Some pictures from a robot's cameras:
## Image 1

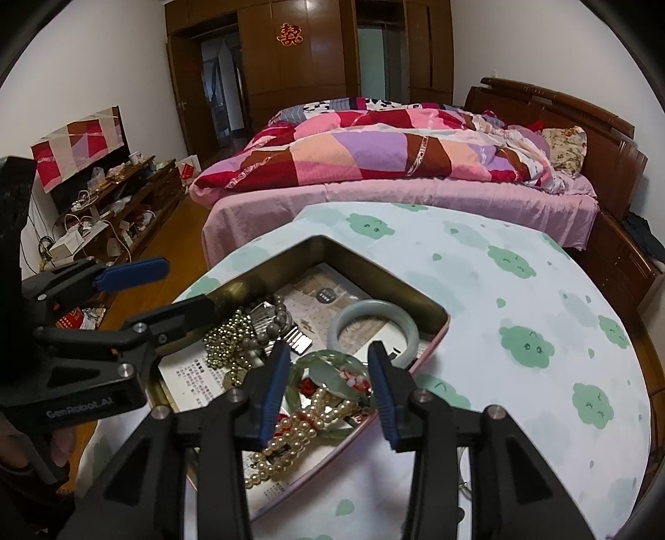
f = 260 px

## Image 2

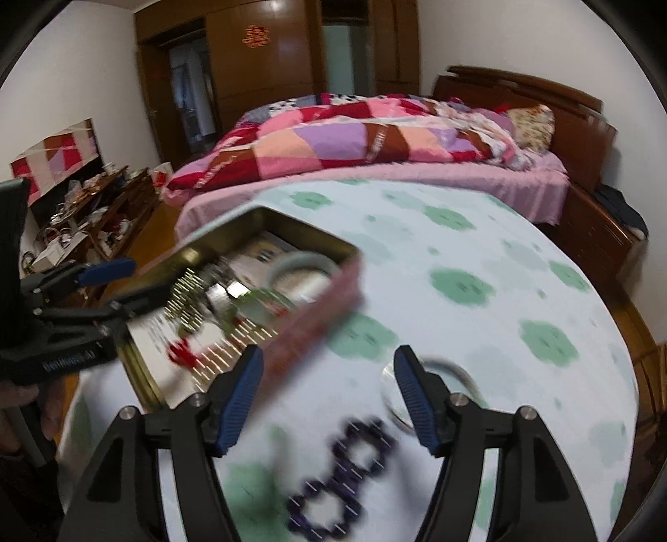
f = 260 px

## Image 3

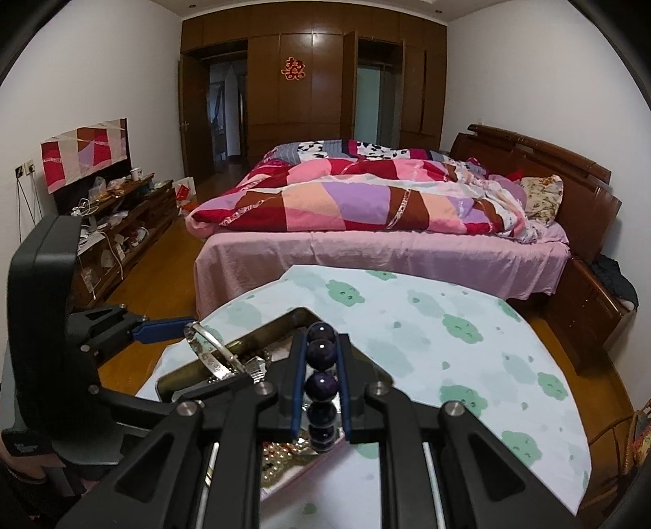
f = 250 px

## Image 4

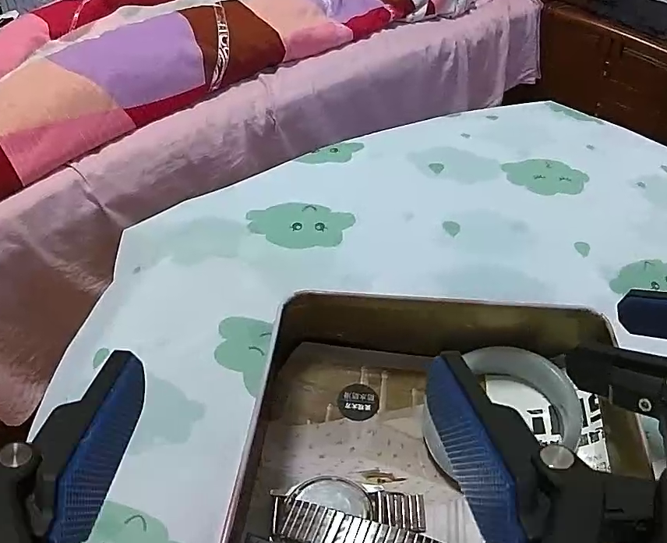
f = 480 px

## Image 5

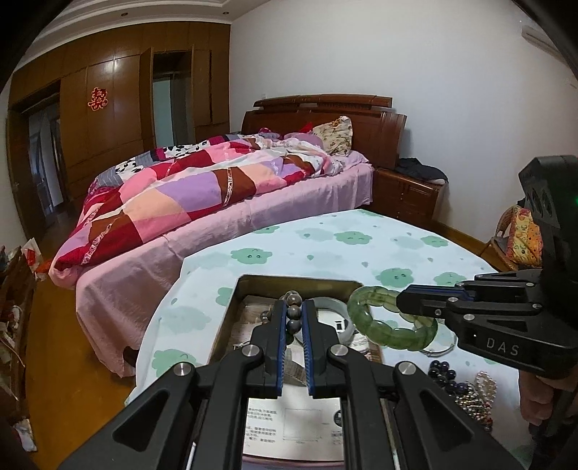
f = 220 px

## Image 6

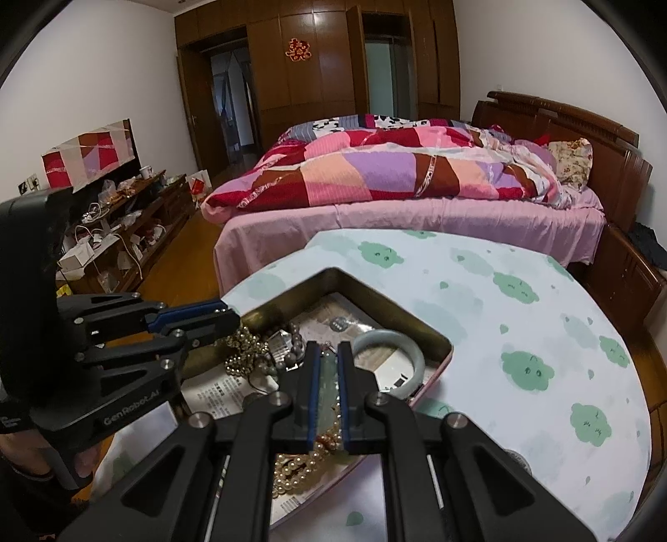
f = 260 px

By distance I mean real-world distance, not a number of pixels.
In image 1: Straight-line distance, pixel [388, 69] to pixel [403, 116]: 113.8 inches.
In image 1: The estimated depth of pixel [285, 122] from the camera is 53.7 inches.
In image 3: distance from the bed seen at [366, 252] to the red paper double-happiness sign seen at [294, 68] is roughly 113.6 inches
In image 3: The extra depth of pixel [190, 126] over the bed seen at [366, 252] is 69.3 inches.
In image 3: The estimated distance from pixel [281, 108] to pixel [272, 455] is 131.4 inches.
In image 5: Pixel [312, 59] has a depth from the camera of 68.5 inches.
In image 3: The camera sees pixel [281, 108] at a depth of 101.6 inches.
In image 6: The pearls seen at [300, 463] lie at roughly 5.8 inches from the camera.
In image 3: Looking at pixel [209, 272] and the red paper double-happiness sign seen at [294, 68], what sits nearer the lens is pixel [209, 272].
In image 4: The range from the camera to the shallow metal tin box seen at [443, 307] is 8.0 inches.
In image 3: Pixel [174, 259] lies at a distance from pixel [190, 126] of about 91.6 inches.
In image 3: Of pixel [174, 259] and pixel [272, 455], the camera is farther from pixel [174, 259].
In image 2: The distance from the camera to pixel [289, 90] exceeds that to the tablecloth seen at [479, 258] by 86.1 inches.
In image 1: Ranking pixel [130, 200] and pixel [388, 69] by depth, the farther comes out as pixel [388, 69].
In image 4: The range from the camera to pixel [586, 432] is 7.4 inches.
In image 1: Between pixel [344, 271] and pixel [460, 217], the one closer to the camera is pixel [344, 271].
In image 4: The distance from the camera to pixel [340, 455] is 7.7 inches.
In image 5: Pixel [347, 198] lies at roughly 55.0 inches from the camera.
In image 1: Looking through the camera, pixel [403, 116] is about 37.1 inches away.
